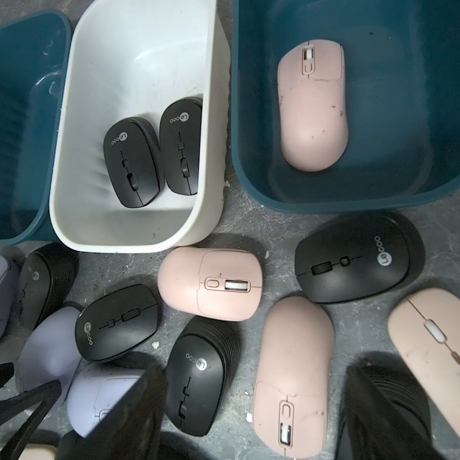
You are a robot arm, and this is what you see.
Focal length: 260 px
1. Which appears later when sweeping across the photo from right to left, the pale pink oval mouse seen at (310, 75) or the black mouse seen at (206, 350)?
the black mouse
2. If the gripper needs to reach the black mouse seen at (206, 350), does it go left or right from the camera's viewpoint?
left
